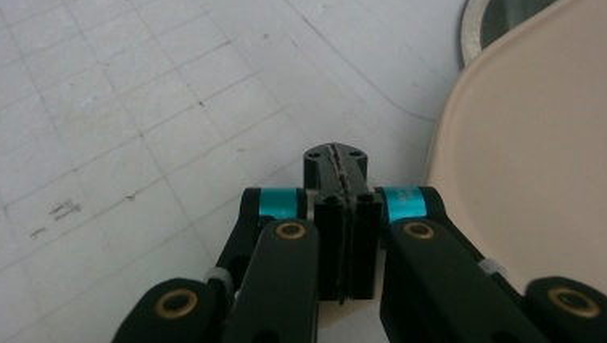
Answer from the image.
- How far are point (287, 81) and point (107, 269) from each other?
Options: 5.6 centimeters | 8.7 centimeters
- 8.7 centimeters
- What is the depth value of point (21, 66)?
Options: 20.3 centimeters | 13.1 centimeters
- 13.1 centimeters
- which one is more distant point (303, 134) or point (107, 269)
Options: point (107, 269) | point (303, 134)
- point (303, 134)
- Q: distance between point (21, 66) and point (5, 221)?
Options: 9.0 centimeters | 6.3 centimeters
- 6.3 centimeters
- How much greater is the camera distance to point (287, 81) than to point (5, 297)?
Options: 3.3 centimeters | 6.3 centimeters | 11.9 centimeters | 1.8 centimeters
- 3.3 centimeters
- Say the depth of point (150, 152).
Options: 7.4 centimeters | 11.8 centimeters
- 11.8 centimeters
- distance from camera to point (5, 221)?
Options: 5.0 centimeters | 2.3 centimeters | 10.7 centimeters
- 10.7 centimeters
